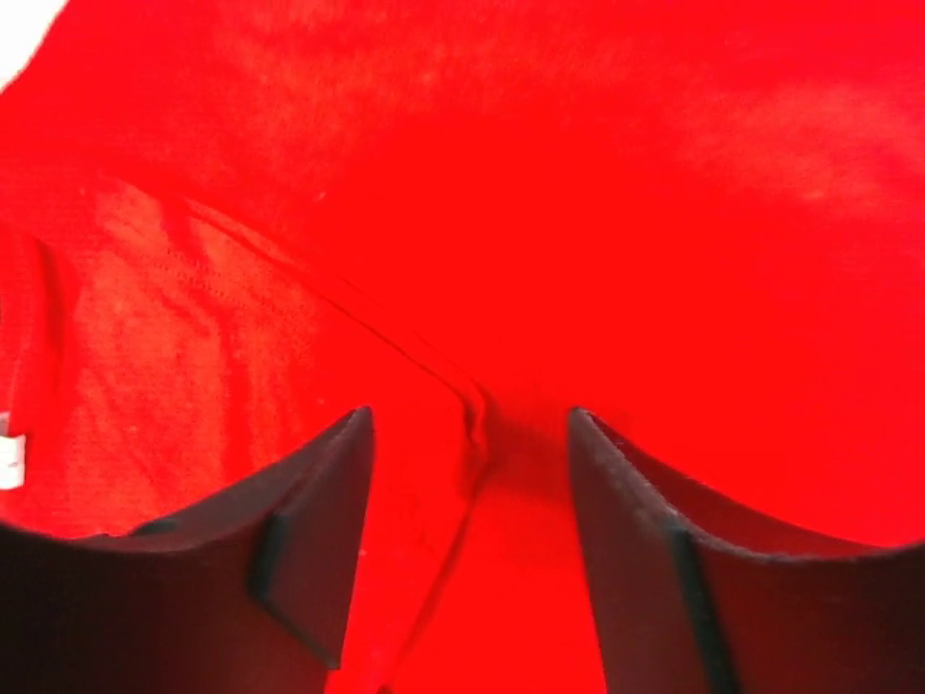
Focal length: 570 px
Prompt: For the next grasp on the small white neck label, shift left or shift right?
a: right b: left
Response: b

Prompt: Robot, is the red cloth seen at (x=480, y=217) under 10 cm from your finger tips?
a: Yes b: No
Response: a

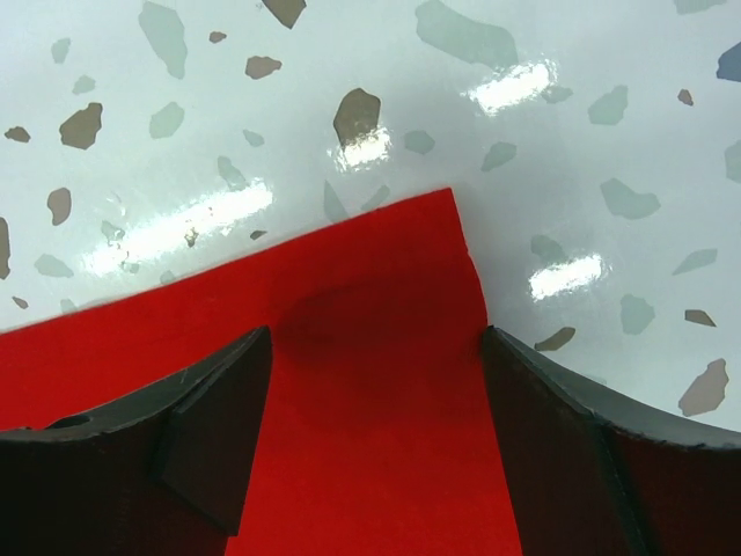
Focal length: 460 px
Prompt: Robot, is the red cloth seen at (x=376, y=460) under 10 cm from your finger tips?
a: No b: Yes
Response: b

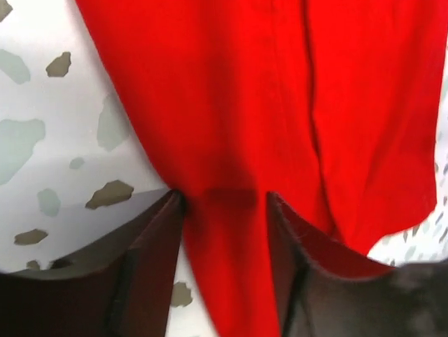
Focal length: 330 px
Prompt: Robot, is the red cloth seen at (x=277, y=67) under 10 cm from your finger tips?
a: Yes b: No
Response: a

